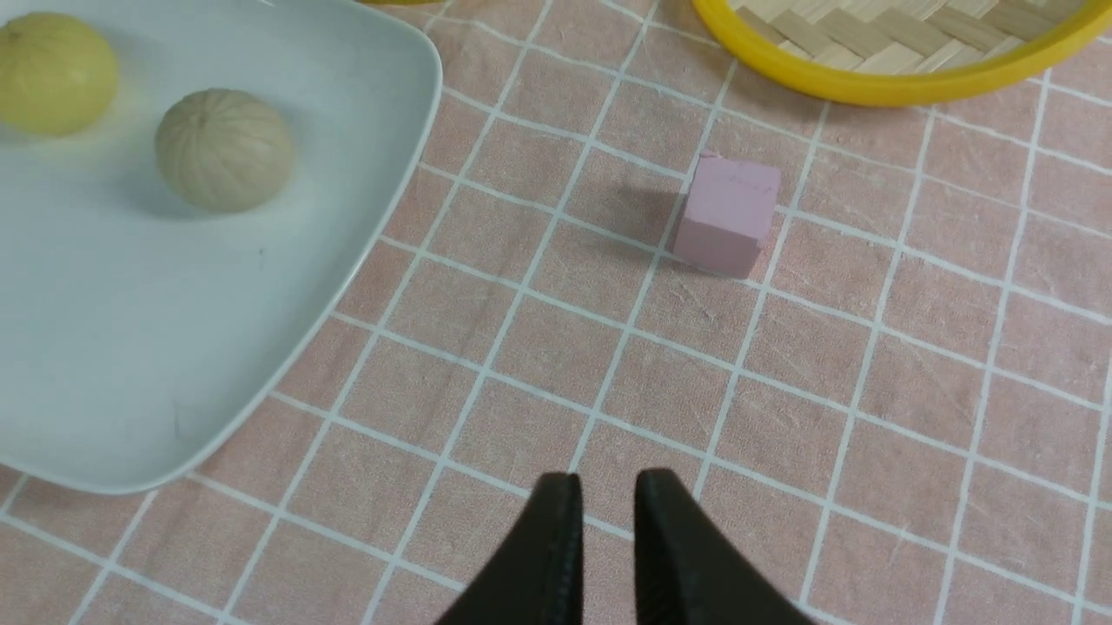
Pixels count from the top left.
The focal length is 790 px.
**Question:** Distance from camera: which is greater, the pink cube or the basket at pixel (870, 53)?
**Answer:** The basket.

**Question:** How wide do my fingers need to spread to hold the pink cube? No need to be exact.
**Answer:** About 0.03 m.

